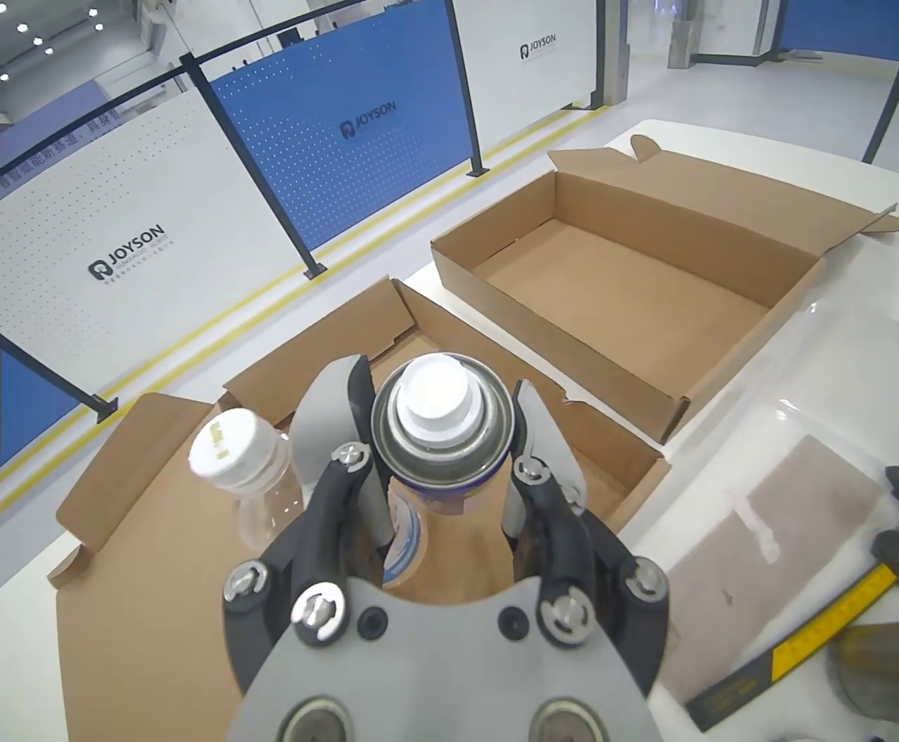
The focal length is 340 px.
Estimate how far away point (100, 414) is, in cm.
177.9
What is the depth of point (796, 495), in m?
0.223
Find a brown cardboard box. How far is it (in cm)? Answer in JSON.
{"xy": [145, 665], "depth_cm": 22.6}
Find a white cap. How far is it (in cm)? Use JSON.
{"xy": [438, 398], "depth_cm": 9.9}
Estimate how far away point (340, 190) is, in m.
2.054
